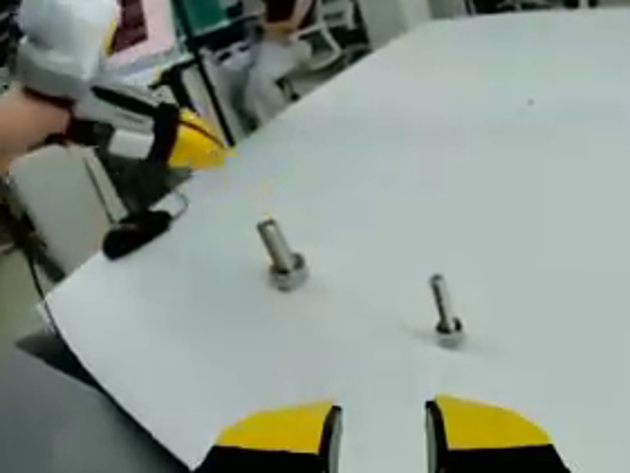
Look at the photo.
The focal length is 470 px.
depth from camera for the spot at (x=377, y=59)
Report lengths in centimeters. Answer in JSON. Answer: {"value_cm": 104.5}
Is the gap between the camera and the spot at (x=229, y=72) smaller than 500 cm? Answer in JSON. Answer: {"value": true}
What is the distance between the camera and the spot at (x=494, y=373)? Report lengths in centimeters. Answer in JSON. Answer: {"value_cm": 29.0}
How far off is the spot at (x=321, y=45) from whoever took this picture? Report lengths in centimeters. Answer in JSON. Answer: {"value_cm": 265.2}
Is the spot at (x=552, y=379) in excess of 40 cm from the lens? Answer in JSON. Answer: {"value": false}
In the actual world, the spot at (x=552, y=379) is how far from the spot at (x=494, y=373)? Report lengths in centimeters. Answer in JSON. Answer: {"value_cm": 4.0}
